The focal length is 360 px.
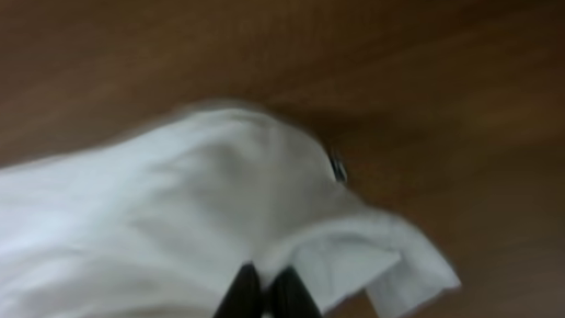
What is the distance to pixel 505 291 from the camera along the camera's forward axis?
0.730 feet

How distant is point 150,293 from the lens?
271 mm

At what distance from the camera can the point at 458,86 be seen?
0.771 feet

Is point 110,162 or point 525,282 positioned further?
point 110,162

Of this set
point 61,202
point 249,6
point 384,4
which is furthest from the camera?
point 61,202

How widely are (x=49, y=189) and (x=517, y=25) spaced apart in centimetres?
37.1

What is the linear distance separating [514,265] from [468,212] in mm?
41

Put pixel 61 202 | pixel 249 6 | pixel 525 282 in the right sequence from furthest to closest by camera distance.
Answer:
pixel 61 202
pixel 249 6
pixel 525 282

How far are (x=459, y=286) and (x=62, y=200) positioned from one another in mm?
304

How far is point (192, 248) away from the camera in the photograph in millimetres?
262

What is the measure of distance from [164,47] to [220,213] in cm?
13.9

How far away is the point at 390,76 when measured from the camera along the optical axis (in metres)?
0.244

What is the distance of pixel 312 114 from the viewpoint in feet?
0.829

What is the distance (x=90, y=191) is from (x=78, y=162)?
0.026 metres

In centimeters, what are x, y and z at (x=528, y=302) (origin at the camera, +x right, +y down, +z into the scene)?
(14.9, 8.6, 21.9)

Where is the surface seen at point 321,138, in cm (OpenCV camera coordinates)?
(2.7, -1.4, 25.1)

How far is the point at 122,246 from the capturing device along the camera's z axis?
0.276 metres

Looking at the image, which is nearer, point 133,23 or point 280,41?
point 280,41

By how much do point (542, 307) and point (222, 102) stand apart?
0.246 meters

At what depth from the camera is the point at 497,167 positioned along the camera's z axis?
227 mm

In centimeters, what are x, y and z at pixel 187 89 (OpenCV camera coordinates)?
(-7.4, -5.4, 27.3)

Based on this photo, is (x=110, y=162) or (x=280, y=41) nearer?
(x=280, y=41)

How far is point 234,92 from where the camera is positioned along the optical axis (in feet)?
0.871
